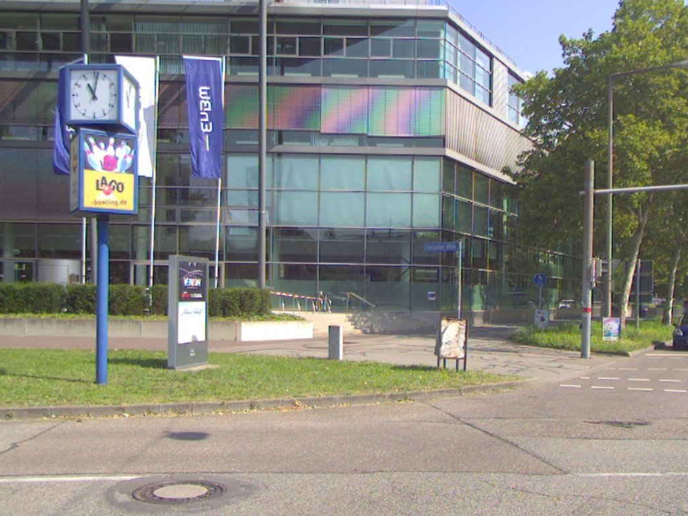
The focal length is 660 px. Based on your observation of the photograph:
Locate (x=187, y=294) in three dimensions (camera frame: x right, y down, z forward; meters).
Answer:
(-3.50, 0.78, 14.57)

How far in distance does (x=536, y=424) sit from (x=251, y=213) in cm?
2888

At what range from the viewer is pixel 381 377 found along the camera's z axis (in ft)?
42.4

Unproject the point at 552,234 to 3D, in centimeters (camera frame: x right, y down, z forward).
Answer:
(1126, -119, 3616)

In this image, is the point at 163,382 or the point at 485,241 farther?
the point at 485,241

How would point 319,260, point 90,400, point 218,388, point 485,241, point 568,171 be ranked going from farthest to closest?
point 485,241 → point 319,260 → point 568,171 → point 218,388 → point 90,400

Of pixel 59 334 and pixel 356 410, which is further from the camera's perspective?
pixel 59 334

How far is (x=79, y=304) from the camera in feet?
78.2

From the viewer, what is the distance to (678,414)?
33.8 ft

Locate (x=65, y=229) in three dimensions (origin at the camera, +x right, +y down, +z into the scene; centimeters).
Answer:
(-1811, -175, 4219)

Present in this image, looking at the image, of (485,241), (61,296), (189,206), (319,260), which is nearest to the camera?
(61,296)

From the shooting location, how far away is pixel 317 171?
3691 cm

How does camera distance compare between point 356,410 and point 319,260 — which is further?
point 319,260

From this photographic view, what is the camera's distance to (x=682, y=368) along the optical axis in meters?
18.0

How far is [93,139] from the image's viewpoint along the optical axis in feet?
36.5

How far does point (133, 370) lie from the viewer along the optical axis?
1274 centimetres

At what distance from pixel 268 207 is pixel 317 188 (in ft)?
9.54

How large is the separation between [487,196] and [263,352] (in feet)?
124

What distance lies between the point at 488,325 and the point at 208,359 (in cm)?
2303

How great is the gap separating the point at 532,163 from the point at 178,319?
71.1 ft

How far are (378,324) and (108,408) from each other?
74.6 feet

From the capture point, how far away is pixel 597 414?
1041cm

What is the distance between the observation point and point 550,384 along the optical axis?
1416 centimetres
